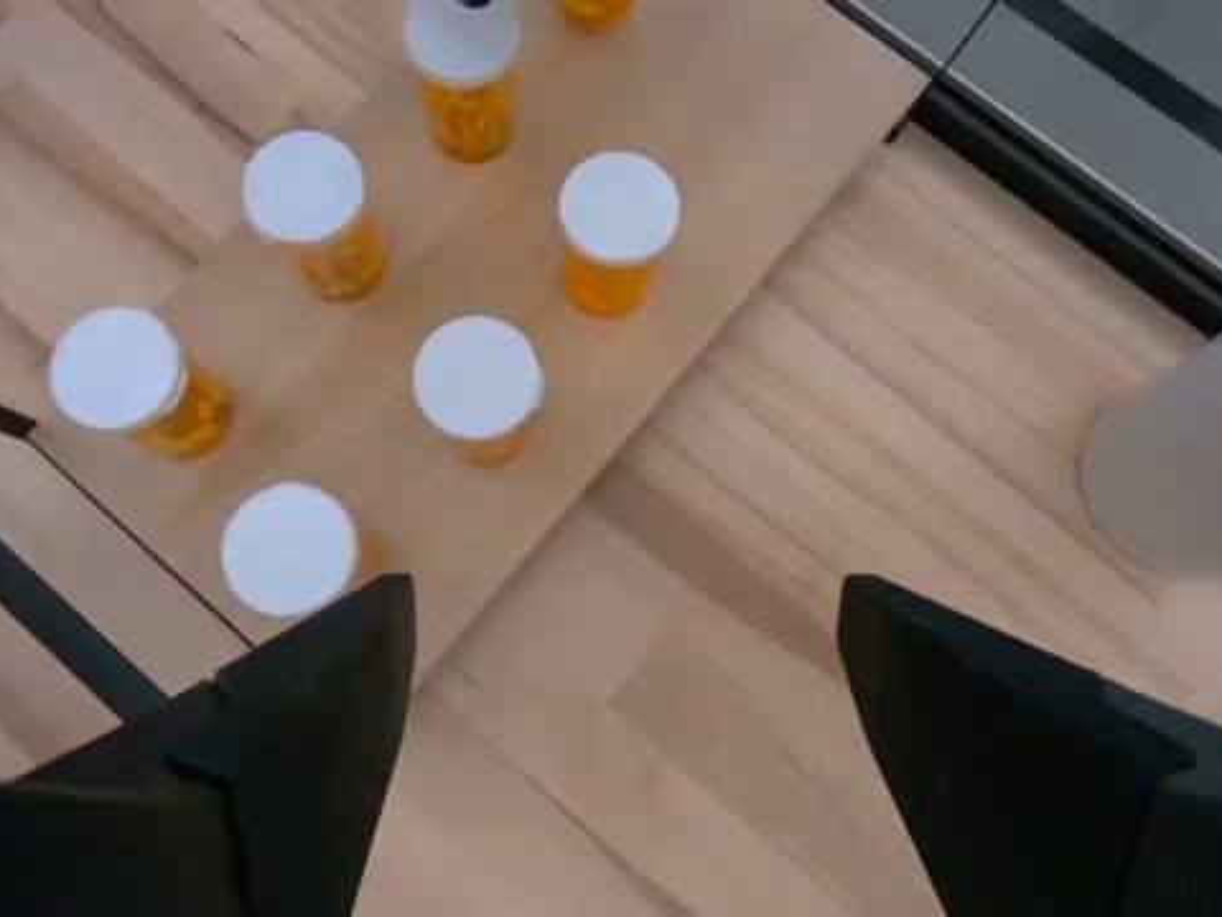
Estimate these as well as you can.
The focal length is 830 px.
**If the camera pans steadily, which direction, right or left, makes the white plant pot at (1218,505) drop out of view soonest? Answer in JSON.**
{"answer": "left"}

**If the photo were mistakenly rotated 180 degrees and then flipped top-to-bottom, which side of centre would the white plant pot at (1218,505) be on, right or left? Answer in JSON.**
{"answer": "left"}

